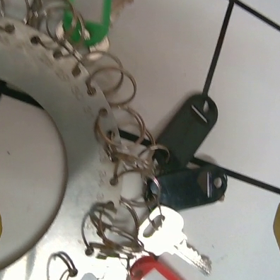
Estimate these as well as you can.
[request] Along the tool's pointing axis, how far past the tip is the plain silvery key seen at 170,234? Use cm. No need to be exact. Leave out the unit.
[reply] 4
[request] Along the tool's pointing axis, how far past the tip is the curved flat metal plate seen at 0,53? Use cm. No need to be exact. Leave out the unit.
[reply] 5
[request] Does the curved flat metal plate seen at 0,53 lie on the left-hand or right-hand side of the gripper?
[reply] left
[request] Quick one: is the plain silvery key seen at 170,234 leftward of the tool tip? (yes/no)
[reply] No
